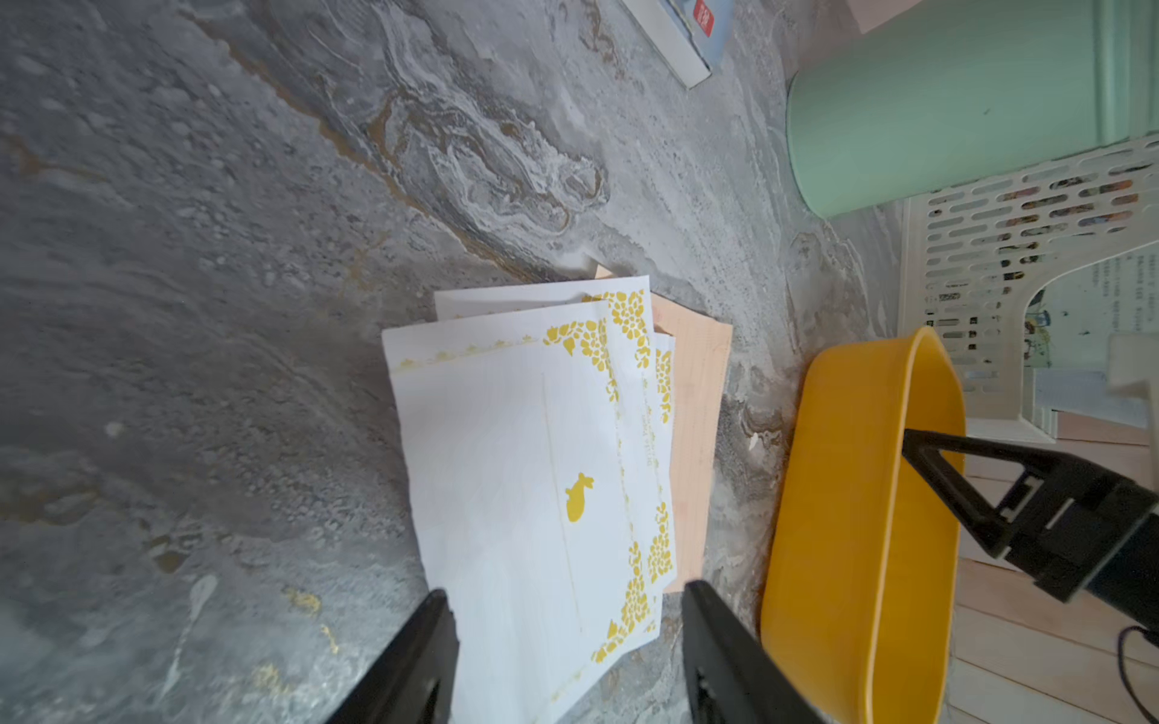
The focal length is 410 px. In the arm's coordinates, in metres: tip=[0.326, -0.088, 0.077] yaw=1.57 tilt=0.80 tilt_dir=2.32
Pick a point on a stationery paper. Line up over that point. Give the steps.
Stationery paper: at (521, 461)
Where the gripper would land: (474, 533)
Gap right in the image ≈ 0.018 m
Gap up in the image ≈ 0.022 m
Image right, in the arm's axes = (cos(yaw), sin(yaw)) = (cos(1.57), sin(1.57)) = (0.001, 1.000)
Image up, in the arm's axes = (-sin(yaw), cos(yaw)) = (-1.000, 0.001)
Move = gap right · image right + gap up · image up = 0.018 · (0.001, 1.000) + 0.022 · (-1.000, 0.001) = (-0.022, 0.018) m
Goal = tip + move = (0.326, -0.088) + (-0.022, 0.018) = (0.304, -0.070) m
Distance to move = √((-0.022)² + 0.018²) = 0.028 m
Lined up to begin with (within 0.02 m)? 0.028 ≥ 0.02, so no
